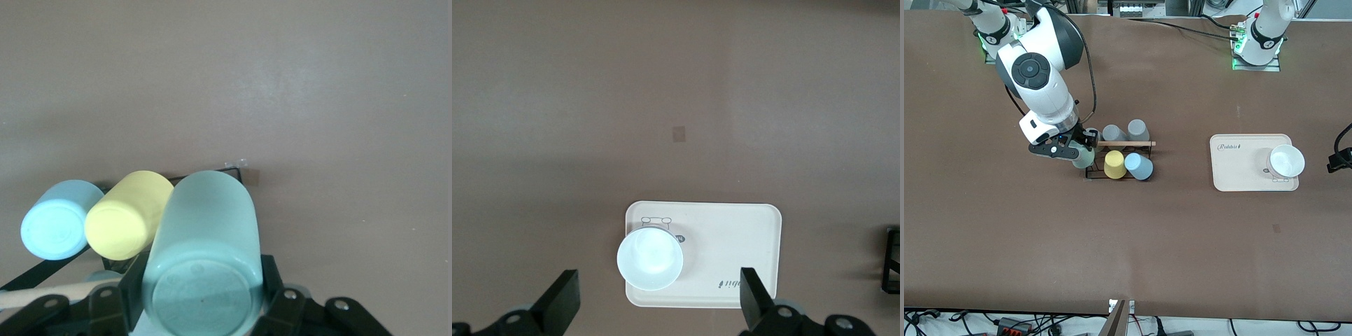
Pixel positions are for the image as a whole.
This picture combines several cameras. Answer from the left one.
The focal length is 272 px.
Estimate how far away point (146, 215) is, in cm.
23.5
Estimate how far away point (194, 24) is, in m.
0.359
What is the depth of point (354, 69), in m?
0.352
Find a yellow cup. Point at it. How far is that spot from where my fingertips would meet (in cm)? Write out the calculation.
Where the fingertips would meet: pixel (208, 267), depth: about 16.4 cm
Yellow cup: pixel (127, 213), depth: about 22.6 cm
Ahead = object depth - fingertip depth = 22.6 - 16.4 = 6.2 cm
Right of the fingertips: about -7.2 cm
Down from the fingertips: about -2.2 cm
Straight-line distance = sqrt(ahead^2 + right^2 + down^2) = sqrt(6.2^2 + (-7.2)^2 + (-2.2)^2) = 9.8 cm
